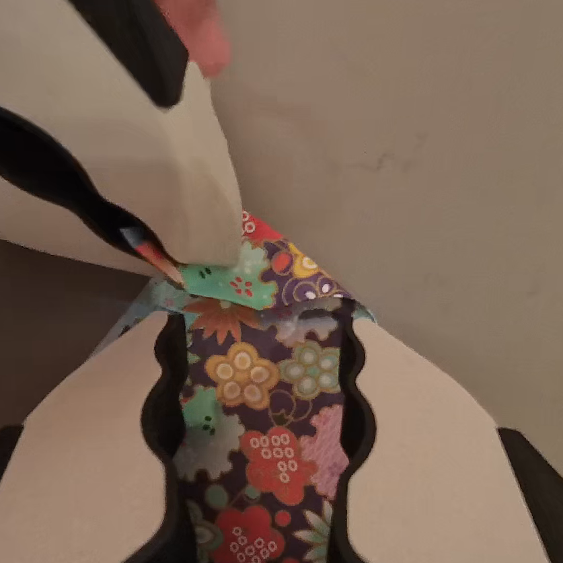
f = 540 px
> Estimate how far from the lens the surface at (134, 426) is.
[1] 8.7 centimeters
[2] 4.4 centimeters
[1]
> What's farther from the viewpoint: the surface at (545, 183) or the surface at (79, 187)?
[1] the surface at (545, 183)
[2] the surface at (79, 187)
[1]
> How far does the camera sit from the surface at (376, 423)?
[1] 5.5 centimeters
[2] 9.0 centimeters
[2]
